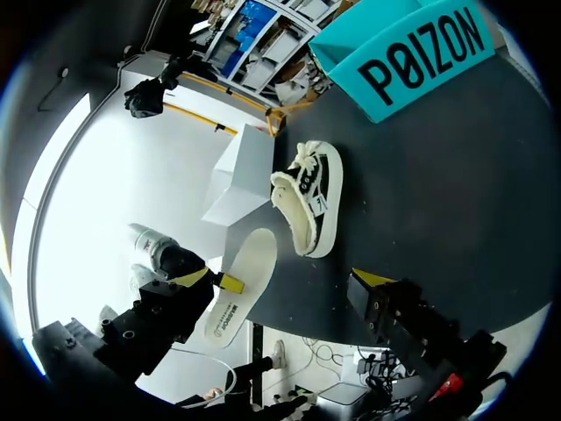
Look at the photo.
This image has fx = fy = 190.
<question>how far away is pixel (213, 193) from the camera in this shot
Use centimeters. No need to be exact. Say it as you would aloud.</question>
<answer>Eighty-six centimetres</answer>
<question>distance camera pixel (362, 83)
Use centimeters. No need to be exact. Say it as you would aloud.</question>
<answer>Twenty-four centimetres</answer>
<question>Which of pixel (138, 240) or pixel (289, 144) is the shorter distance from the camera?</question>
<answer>Pixel (138, 240)</answer>
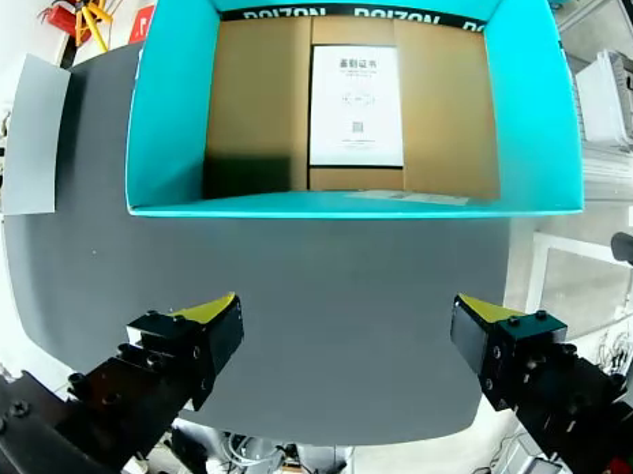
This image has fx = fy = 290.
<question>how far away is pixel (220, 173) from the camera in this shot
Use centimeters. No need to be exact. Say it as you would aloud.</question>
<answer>Thirty-five centimetres</answer>
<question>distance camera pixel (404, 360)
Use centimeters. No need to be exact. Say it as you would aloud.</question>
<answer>Thirty-seven centimetres</answer>
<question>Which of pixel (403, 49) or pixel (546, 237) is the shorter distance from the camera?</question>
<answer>Pixel (403, 49)</answer>
